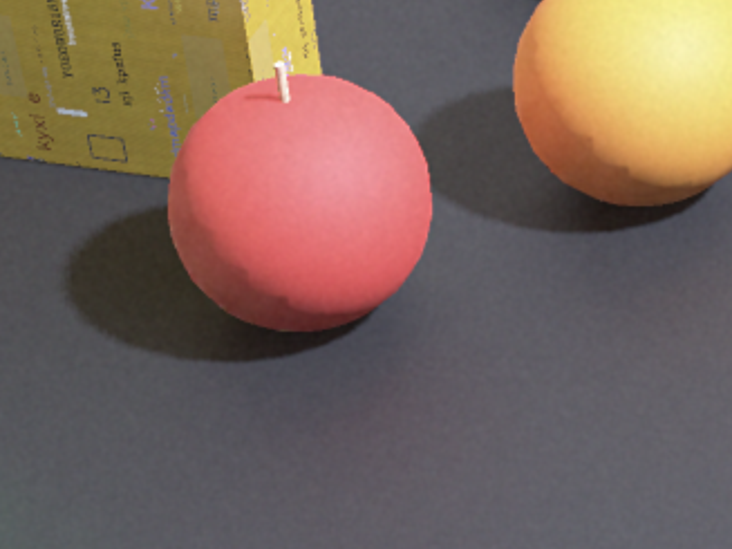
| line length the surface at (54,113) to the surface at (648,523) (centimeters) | 22.3 |
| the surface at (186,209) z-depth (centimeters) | 56.1 |
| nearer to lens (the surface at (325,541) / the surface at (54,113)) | surface at (325,541) |
